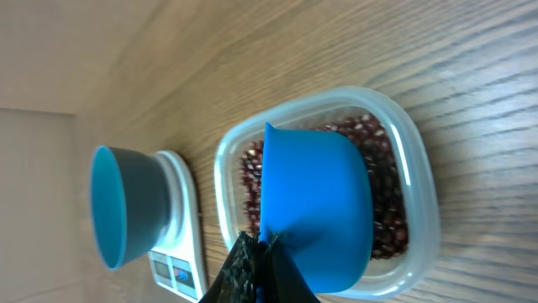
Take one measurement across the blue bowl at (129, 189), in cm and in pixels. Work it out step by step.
Physical span: about 14.0 cm
Opposite edges: (129, 150), (129, 260)
Span in the image = 260 - 150 = 110 px
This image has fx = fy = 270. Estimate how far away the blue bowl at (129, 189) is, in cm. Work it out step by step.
Depth = focal length * physical span / span in the image = 270 * 14.0 / 110 = 34.4 cm
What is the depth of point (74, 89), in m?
0.789
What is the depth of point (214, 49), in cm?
35.8
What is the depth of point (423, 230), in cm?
12.2
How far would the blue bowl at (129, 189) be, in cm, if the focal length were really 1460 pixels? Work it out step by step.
Depth = focal length * physical span / span in the image = 1460 * 14.0 / 110 = 185.8 cm
